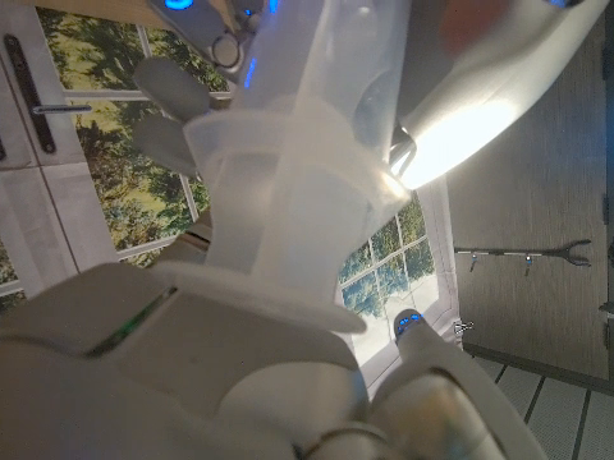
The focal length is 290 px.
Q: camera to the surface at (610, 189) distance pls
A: 135.0 centimeters
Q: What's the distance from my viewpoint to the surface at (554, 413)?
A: 149.6 centimeters
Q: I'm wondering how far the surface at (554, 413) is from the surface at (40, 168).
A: 223.9 centimeters
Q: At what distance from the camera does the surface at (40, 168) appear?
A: 34.9 centimeters
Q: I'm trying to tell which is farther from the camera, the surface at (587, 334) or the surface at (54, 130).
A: the surface at (587, 334)
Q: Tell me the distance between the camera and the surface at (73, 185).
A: 36.8 centimeters
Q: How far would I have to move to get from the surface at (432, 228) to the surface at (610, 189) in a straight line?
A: 116.8 centimeters
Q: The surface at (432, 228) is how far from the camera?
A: 88.1 centimeters
